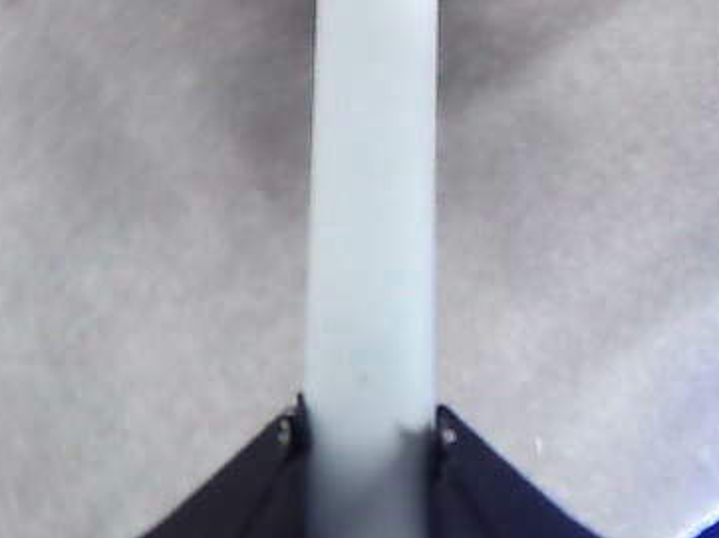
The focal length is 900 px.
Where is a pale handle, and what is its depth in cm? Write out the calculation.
Position in the image: (372, 116)
Opposite edges: (308, 252), (433, 254)
Apparent size = √((433 − 308)² + (254 − 252)²) = 125 px
Real size ≈ 1.6 cm
Distance from the camera = focal length × real size ÷ apparent size = 900 × 1.6 ÷ 125 = 11.5 cm
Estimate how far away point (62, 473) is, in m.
0.279
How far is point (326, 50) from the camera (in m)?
0.119
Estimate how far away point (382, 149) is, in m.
0.117
